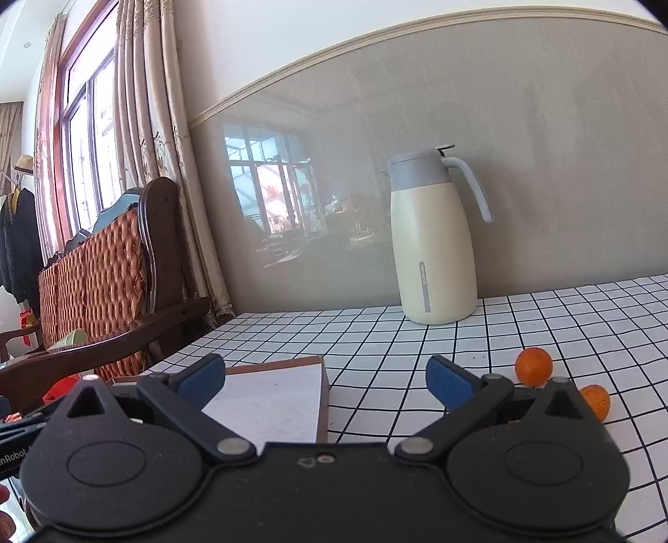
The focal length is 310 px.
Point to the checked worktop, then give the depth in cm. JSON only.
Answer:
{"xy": [418, 347], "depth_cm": 41.6}

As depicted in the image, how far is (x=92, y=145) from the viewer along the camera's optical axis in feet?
3.881

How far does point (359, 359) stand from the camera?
42.4cm

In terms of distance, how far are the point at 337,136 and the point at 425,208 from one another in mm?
279

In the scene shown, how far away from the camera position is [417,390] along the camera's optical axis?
32.0 centimetres

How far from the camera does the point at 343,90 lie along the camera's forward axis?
21.93 inches

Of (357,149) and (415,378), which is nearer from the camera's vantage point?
(415,378)

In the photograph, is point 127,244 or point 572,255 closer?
point 572,255

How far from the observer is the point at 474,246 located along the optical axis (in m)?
0.535

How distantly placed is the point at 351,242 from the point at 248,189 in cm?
29.3

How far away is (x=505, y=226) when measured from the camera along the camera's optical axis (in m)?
0.500

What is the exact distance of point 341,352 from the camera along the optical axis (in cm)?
45.5

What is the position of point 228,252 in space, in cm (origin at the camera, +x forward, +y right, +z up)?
(79.5, -26.0, 8.6)

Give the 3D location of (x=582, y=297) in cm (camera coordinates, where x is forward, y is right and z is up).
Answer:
(39.8, 43.2, -2.1)

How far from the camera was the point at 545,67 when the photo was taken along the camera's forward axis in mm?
369

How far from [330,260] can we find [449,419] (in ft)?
2.021

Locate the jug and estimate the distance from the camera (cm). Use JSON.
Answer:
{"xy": [434, 242], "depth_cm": 44.0}

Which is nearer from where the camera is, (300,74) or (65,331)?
(300,74)

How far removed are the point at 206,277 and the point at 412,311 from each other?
55.4 centimetres
